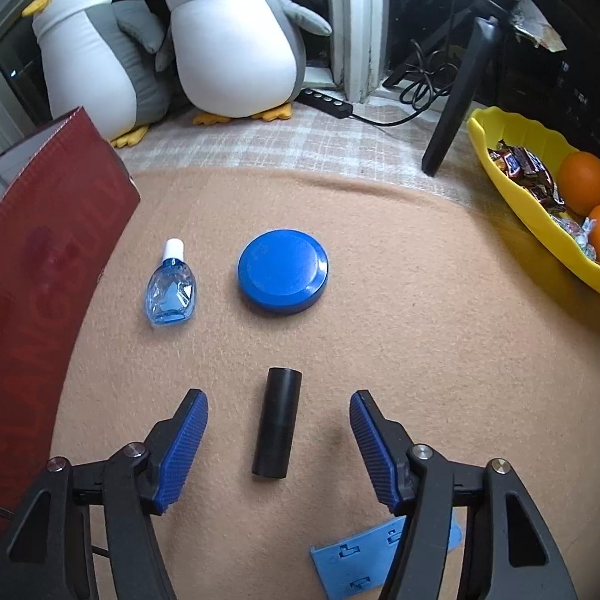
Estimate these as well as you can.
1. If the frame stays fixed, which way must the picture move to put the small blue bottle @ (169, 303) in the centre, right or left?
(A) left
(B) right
(B)
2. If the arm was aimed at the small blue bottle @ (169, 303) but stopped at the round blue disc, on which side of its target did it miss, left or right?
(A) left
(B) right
(B)
